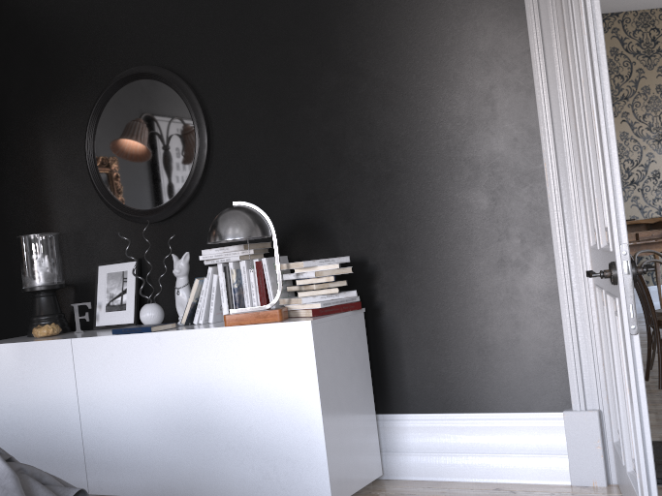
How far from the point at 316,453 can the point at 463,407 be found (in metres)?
0.81

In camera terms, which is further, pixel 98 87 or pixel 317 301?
pixel 98 87

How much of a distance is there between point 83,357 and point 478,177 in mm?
2229

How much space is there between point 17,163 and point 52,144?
1.10 feet

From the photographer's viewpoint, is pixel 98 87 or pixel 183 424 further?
pixel 98 87

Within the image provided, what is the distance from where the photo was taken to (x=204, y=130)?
4805 mm

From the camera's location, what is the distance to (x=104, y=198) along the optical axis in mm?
5135

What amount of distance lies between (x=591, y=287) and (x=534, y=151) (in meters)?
0.67

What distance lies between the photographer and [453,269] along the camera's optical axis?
13.8 ft

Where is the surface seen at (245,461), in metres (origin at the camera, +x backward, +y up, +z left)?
(-4.03, -1.01, 0.40)

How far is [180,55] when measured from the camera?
490 cm

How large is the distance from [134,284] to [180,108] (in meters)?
1.07

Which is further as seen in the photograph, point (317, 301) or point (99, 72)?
point (99, 72)

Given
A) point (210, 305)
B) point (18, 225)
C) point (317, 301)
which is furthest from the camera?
point (18, 225)

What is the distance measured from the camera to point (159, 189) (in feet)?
16.3

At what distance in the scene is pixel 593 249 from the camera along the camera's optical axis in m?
3.72

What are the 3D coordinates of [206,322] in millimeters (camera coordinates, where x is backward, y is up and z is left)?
(-4517, -393, 658)

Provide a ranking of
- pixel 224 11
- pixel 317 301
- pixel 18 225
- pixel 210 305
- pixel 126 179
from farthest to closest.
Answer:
pixel 18 225 → pixel 126 179 → pixel 224 11 → pixel 210 305 → pixel 317 301

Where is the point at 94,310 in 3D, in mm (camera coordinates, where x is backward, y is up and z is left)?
(-5163, -381, 1444)

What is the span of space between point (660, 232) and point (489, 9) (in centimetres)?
754

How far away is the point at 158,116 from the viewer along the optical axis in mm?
4955

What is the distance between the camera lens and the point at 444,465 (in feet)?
13.9

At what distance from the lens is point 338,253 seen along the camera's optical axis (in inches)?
177
